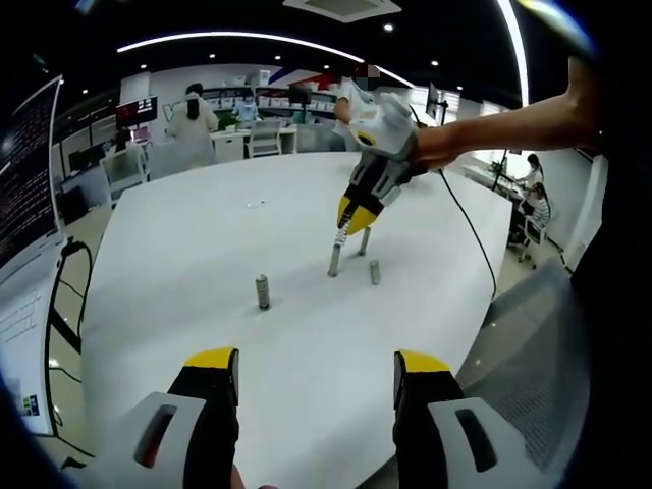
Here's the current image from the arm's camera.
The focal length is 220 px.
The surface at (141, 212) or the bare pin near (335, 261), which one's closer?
the bare pin near (335, 261)
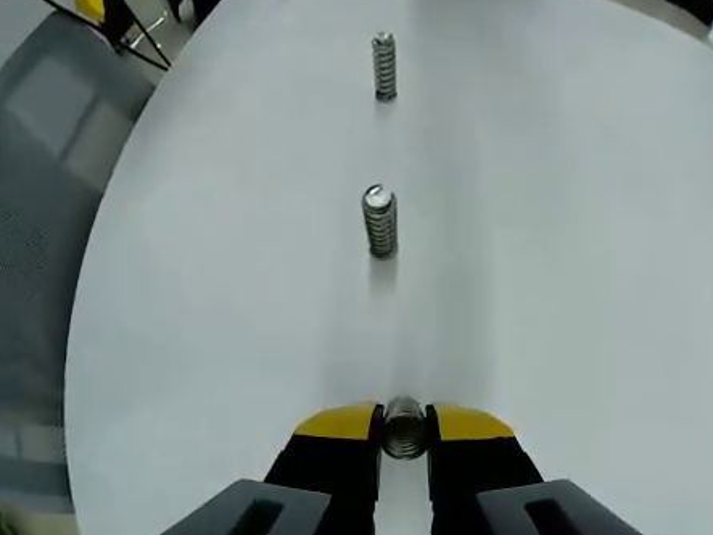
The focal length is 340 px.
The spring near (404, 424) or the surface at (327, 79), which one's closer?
the spring near (404, 424)
